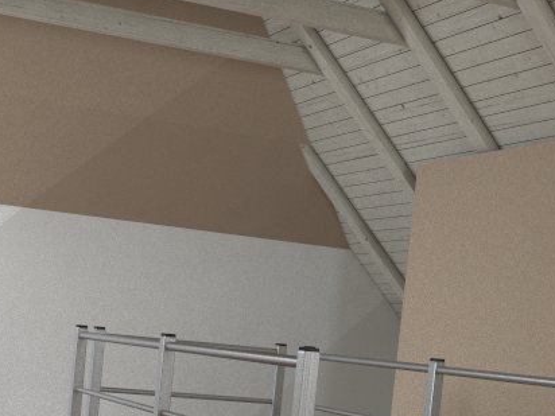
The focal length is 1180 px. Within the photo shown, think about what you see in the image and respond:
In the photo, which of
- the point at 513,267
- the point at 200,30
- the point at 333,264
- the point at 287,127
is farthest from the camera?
the point at 333,264

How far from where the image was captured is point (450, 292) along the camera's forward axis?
4293mm

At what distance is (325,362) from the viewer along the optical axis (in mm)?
5624

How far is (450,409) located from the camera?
4.17 m

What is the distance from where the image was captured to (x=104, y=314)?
5.17m

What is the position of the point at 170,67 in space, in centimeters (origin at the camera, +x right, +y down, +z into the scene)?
(-43, -55, 491)

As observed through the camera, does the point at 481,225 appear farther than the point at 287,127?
No

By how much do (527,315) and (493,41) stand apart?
87 cm

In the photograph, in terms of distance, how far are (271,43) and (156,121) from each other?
2.11 feet

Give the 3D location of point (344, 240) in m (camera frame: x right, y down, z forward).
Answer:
(0.31, 0.16, 5.67)

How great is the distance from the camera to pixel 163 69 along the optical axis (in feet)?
16.1

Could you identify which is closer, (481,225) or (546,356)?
(546,356)

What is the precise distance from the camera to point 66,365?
5074 mm

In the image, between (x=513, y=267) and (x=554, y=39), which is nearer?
(x=554, y=39)

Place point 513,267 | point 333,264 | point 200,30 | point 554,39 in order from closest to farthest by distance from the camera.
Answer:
point 554,39, point 513,267, point 200,30, point 333,264

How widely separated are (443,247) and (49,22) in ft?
5.31

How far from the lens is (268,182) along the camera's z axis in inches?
211

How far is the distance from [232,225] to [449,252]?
136cm

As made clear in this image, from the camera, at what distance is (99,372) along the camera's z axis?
12.2 ft

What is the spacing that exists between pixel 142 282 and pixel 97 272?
21cm

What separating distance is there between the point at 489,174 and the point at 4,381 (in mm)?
2191

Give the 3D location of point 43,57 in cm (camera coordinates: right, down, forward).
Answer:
(-91, -57, 472)

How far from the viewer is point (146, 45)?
4.82m
